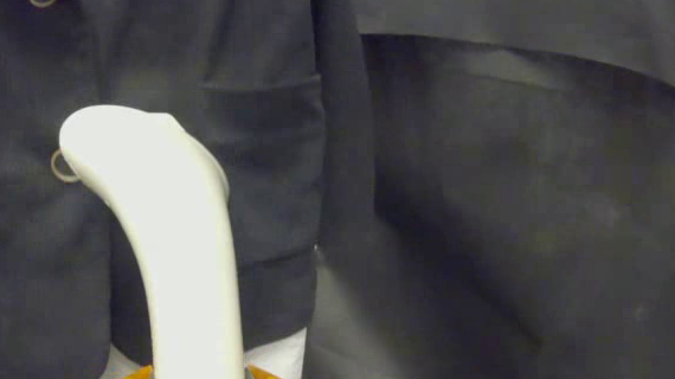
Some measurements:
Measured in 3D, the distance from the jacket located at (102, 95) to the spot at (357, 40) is 186 mm.
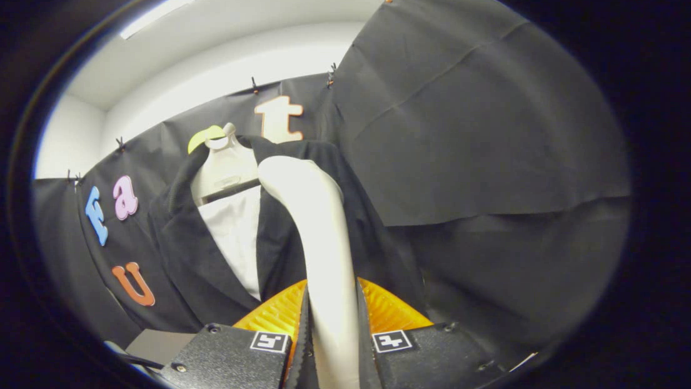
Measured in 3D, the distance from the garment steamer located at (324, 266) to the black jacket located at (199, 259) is 203 mm.
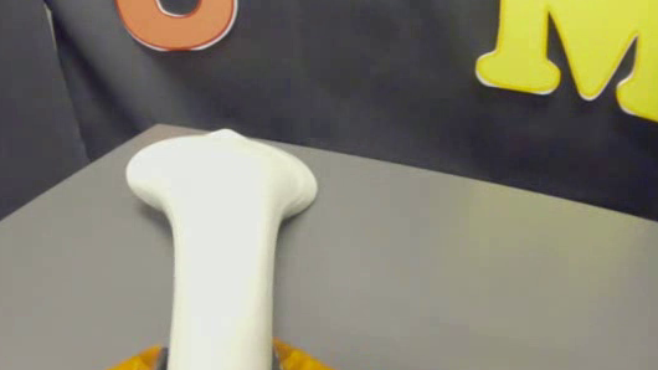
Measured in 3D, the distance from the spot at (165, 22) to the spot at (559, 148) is 669 mm.
